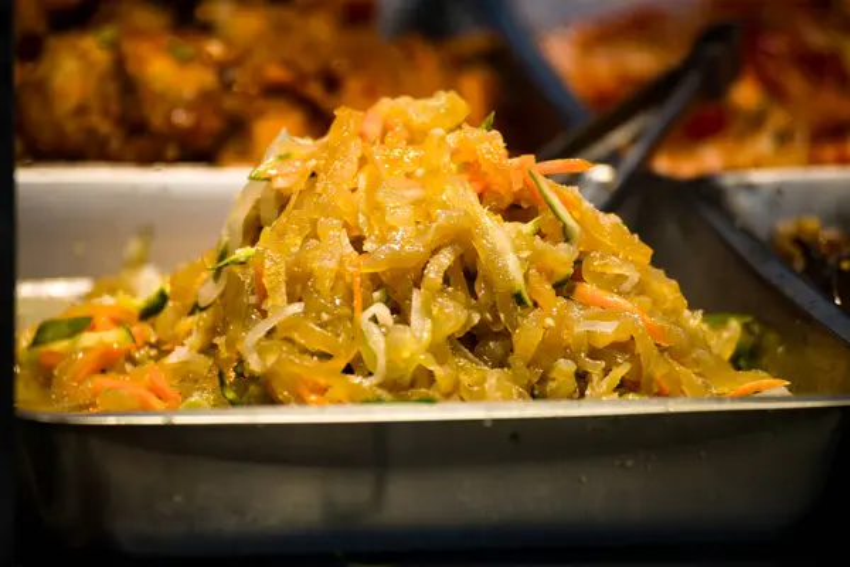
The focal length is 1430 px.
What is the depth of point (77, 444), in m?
0.300
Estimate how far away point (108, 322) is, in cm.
39.0
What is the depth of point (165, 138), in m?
0.571
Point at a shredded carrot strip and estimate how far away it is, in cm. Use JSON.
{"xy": [616, 305], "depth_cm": 34.8}
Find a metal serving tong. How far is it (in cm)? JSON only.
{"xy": [650, 115], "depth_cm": 51.1}
